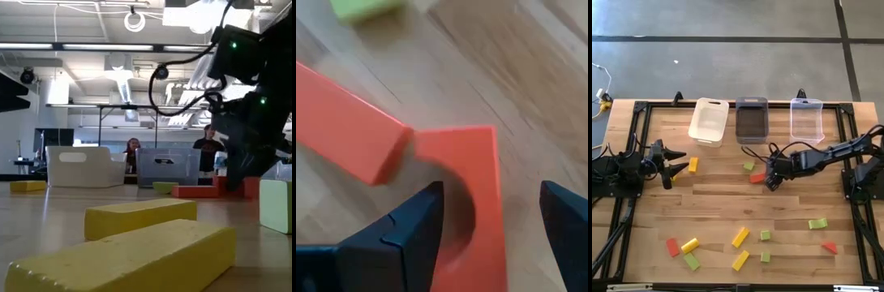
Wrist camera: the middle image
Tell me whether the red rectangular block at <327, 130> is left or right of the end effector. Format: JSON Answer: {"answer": "left"}
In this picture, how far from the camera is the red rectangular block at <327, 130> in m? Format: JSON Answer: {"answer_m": 0.108}
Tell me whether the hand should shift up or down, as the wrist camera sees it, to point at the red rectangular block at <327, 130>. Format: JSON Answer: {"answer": "up"}
